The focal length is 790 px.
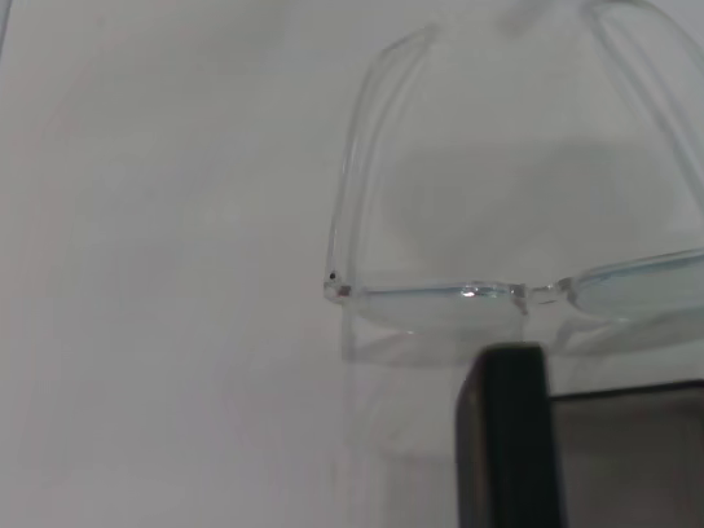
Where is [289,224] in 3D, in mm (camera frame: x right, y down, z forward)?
(-28, -18, 349)

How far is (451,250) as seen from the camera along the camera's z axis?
1.017 feet

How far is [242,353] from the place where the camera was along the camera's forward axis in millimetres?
335

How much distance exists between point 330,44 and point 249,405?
17.5 centimetres

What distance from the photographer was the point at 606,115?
30.3 centimetres

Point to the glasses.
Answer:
[536,294]

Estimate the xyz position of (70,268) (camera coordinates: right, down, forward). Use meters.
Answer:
(-0.143, 0.002, 0.399)

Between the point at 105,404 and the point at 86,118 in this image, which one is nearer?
the point at 105,404

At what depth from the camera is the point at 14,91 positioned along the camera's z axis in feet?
1.56

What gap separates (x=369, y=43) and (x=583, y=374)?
0.603ft

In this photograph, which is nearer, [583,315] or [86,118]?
[583,315]

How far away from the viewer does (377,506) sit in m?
0.28

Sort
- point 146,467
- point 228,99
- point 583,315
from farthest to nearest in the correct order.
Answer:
point 228,99 > point 146,467 > point 583,315

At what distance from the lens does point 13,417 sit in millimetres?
379

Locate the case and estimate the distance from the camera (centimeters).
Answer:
[652, 485], 24.6 centimeters

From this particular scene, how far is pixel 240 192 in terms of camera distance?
36.9cm

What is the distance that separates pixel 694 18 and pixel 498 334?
0.458ft

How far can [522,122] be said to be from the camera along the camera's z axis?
1.042 ft

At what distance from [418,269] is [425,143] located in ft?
0.19
